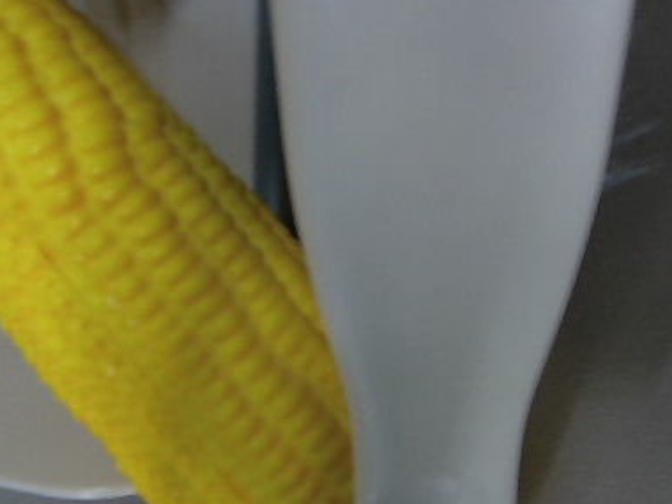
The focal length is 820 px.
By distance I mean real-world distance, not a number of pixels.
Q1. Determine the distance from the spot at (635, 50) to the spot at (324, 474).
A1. 3.3 inches

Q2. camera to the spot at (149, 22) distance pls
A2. 6.3 inches

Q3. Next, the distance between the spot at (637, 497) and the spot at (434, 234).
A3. 3.2 inches

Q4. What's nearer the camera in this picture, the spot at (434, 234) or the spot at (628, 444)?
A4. the spot at (434, 234)

